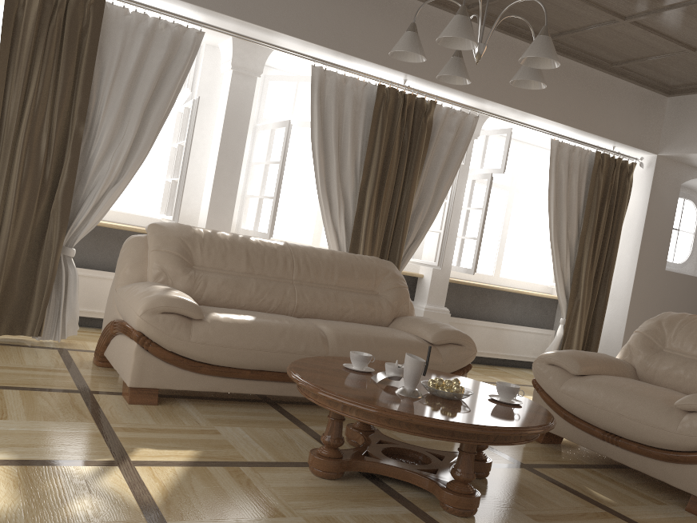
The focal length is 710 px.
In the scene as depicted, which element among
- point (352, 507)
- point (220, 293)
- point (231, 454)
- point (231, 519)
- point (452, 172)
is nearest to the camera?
point (231, 519)

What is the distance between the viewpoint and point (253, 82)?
5355mm

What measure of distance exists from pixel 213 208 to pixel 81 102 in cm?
127

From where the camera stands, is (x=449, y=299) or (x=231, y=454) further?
(x=449, y=299)

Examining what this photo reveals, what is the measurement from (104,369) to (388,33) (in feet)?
10.2

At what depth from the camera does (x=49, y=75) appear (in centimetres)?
430

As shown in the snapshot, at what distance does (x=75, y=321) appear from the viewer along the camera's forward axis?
4591mm

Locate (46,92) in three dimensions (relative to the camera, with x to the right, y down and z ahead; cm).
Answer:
(-184, -103, 430)

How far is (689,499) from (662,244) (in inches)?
153

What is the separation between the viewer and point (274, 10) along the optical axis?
15.8 feet

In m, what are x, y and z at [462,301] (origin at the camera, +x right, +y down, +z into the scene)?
(1.12, 0.39, 6.97)

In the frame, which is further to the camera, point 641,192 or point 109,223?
point 641,192

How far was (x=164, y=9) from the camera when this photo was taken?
477cm

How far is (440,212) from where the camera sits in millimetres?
6338

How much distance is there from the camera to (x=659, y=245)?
6.91m

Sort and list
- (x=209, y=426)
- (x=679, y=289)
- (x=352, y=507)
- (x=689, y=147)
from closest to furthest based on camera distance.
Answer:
(x=352, y=507) → (x=209, y=426) → (x=689, y=147) → (x=679, y=289)

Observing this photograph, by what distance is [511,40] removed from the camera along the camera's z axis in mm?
5797

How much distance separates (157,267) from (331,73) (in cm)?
213

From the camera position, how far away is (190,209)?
18.4 ft

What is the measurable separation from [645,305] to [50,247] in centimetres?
537

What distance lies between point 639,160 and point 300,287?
4.18m

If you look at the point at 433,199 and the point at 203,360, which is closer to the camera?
the point at 203,360

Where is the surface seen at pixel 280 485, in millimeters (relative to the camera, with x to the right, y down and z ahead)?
(-261, 855, 2706)
